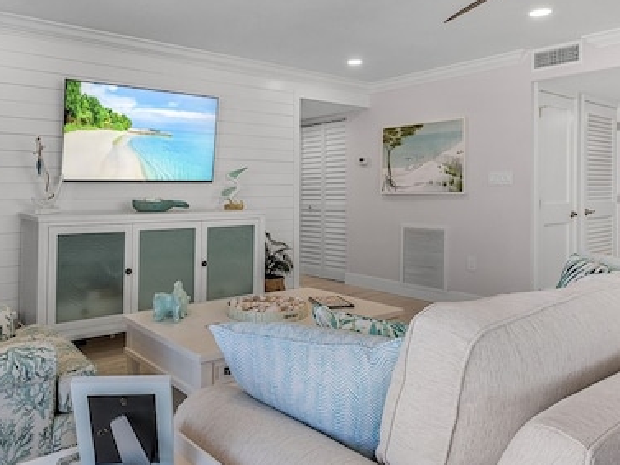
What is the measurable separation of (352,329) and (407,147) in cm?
433

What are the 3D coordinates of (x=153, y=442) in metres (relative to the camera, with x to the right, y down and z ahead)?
(-0.30, 0.39, 0.99)

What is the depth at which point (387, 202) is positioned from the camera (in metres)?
5.70

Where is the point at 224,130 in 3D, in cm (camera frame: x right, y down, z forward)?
(-78, -92, 459)

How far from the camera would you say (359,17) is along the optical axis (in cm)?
345

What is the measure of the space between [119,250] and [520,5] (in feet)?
10.2

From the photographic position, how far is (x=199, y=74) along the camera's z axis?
4370 millimetres

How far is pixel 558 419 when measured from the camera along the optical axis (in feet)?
2.71

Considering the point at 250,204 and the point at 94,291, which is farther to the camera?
the point at 250,204

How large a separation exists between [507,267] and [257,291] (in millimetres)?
2213

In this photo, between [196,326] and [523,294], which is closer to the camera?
[523,294]

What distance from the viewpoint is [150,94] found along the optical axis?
3.94 meters

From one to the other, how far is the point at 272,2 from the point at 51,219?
1.98 meters

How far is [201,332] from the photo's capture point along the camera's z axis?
8.14 ft

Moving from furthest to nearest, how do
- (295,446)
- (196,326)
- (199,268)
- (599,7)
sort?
1. (199,268)
2. (599,7)
3. (196,326)
4. (295,446)

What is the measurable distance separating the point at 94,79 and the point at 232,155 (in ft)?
4.48

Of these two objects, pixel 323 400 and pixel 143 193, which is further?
pixel 143 193

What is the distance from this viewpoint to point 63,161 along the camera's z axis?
361 centimetres

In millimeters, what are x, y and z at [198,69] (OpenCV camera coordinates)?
(-972, -1410, 4354)

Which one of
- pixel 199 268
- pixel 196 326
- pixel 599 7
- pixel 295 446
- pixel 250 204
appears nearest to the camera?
pixel 295 446

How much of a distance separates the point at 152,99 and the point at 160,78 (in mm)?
271

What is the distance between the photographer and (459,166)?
16.5 feet

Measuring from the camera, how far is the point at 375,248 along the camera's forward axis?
5.84 metres
